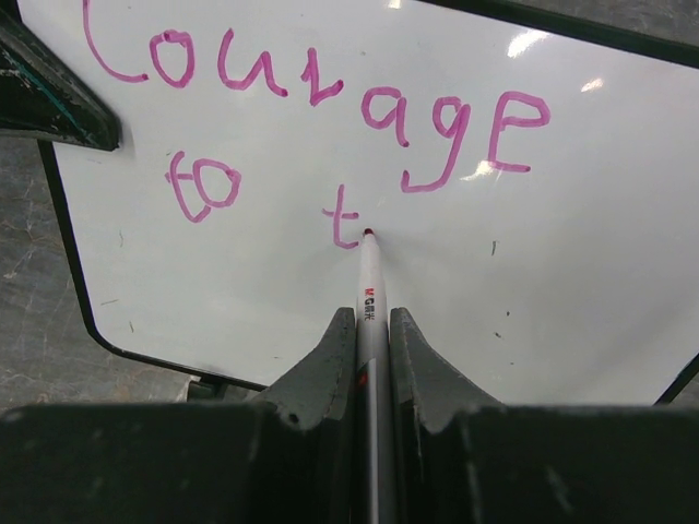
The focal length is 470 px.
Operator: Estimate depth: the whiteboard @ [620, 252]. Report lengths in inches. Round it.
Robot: Somewhere near 7 in.
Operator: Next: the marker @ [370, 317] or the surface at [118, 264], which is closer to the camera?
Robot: the marker @ [370, 317]
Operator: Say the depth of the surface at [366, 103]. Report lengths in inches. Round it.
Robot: Somewhere near 6 in.
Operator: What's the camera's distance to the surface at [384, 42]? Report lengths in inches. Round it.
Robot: 6 in, roughly.
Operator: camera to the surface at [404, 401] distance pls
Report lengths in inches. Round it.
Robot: Somewhere near 3 in.
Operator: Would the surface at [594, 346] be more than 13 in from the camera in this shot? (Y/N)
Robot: N
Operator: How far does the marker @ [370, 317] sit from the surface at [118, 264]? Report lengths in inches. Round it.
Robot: It's about 6 in.
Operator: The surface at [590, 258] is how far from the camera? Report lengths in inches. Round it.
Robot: Looks like 7 in.
